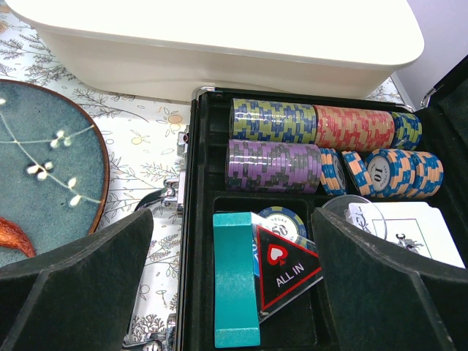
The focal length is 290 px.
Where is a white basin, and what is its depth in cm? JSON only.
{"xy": [220, 44], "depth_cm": 20.7}
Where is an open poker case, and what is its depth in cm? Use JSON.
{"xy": [191, 242], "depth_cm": 17.1}
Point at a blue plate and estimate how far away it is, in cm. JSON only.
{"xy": [44, 168], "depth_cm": 21.3}
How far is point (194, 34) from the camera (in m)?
0.209
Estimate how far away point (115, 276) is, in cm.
10.4
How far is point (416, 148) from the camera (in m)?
0.240
